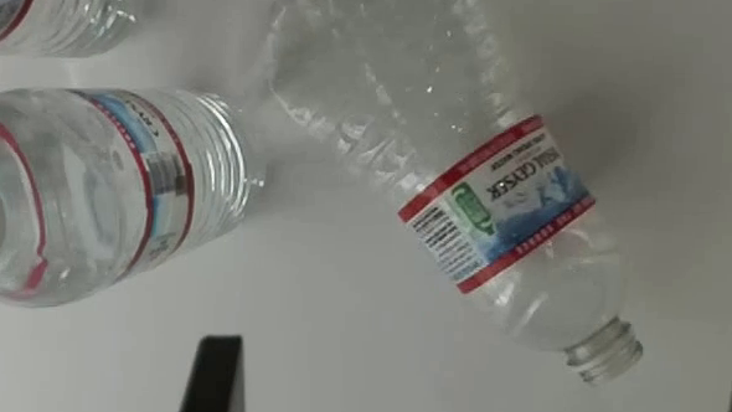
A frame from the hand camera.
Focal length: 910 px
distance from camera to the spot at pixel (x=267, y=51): 38.8cm
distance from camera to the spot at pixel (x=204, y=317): 41.2cm
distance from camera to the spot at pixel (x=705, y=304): 37.4cm
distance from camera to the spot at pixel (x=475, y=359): 39.3cm
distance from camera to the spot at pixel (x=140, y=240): 27.2cm
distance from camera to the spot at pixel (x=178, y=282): 41.3cm
